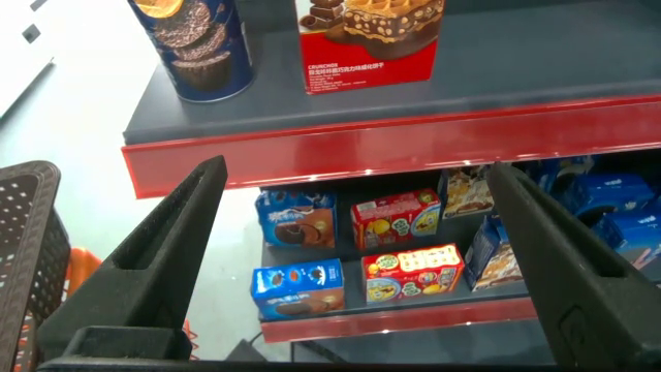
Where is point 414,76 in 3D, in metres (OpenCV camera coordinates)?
(0.064, -0.086, 0.257)

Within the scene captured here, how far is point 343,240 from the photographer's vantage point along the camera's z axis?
645mm

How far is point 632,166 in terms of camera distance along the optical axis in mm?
562

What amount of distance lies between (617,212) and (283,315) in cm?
55.3

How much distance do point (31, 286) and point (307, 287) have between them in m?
0.32

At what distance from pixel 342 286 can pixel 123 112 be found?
6.231 feet

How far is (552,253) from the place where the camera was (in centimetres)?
9.0

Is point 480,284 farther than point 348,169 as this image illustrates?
Yes

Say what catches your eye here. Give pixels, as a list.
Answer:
- mesh basket (26, 258)

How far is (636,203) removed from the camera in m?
0.53

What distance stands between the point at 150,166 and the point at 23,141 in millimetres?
2159

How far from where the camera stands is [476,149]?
0.829 feet

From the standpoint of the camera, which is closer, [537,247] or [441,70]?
[537,247]

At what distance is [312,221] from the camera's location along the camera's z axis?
1.977ft

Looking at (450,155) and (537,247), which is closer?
(537,247)

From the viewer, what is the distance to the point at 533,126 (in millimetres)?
245

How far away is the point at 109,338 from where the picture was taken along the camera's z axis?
0.06 metres

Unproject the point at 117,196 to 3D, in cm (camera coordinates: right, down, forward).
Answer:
(-97.6, 3.1, 153.6)
